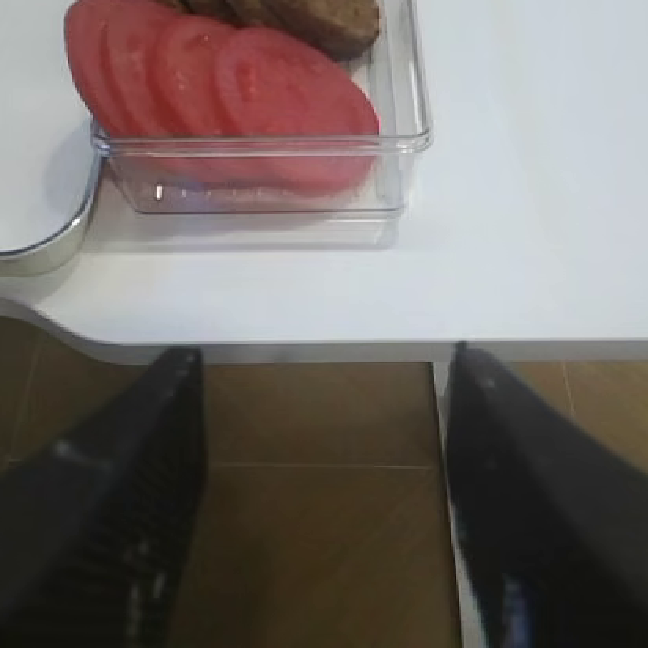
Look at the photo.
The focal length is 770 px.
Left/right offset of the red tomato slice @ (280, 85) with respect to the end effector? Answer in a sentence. For the fingers to line up with the red tomato slice @ (280, 85), the hand should shift 1.9cm left.
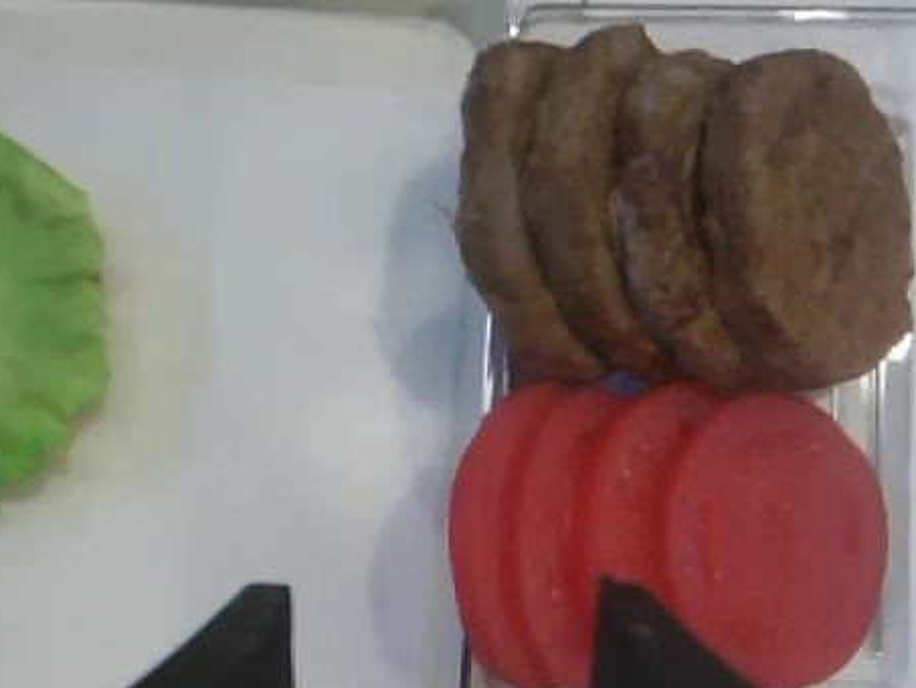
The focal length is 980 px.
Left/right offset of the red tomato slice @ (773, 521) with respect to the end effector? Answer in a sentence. For the fingers to line up with the red tomato slice @ (773, 521), the hand should shift 9.1cm right.
